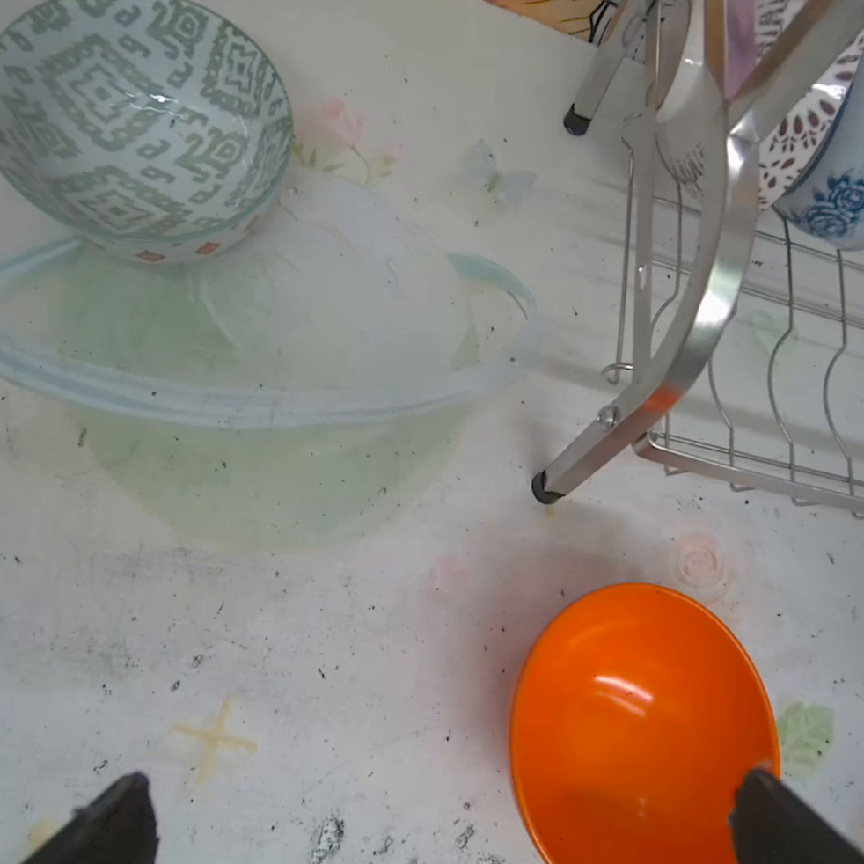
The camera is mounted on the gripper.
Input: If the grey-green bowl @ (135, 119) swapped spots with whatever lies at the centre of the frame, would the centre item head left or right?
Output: left
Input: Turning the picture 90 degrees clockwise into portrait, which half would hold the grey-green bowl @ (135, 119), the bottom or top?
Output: top
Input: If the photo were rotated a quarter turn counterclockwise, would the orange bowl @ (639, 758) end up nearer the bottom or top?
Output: top
